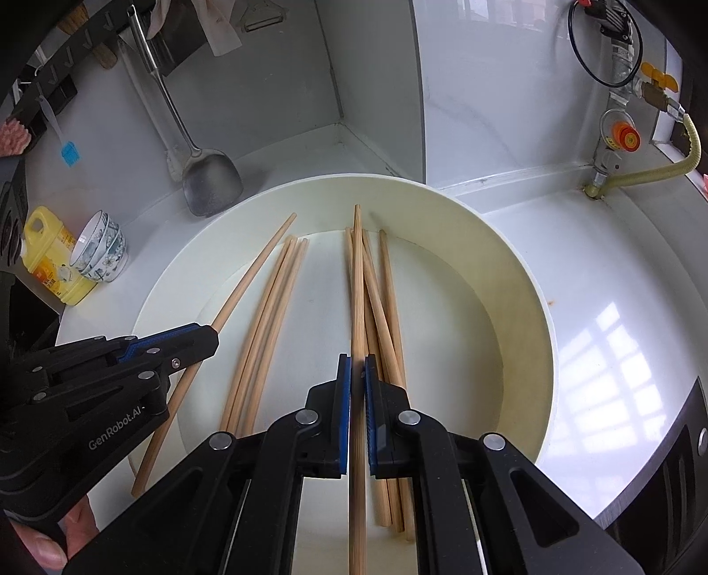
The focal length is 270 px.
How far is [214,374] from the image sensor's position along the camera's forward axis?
19.7cm

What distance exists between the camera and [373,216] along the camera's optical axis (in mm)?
232

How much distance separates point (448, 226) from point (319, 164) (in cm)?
27.8

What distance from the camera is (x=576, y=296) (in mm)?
201

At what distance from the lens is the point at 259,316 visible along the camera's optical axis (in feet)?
0.70

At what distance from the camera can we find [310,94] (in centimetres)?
33.9

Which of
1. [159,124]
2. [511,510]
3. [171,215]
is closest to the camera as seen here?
[511,510]

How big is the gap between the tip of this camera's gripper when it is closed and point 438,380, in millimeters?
69

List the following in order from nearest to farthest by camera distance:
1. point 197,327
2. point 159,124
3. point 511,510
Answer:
point 511,510
point 197,327
point 159,124

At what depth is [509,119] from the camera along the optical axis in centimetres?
19.1

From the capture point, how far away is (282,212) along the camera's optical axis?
0.23 metres

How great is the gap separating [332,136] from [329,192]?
0.26 meters

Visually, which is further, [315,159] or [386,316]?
[315,159]

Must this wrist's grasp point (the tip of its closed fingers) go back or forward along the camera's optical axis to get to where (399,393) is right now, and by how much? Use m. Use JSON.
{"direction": "back", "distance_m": 0.036}

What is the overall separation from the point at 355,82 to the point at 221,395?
1.237 ft

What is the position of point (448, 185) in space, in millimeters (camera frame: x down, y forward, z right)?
(-116, 242, 93)

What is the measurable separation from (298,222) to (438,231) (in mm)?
127

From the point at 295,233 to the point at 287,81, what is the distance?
0.28 meters

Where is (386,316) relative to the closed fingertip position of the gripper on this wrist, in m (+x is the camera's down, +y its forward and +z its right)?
(-0.025, 0.067, 0.021)

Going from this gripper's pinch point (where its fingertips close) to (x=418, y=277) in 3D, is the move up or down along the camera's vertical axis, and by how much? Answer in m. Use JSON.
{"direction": "up", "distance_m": 0.055}

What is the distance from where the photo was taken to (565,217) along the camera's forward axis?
25.2 cm

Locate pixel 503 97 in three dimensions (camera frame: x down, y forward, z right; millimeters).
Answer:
(-187, 169, 136)

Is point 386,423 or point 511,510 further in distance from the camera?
point 386,423

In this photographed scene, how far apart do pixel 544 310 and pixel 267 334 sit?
19.3 centimetres

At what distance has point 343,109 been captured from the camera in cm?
36.8

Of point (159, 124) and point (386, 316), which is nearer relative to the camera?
point (386, 316)

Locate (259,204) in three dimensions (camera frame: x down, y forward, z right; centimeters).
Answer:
(-8.6, 22.2, -8.5)
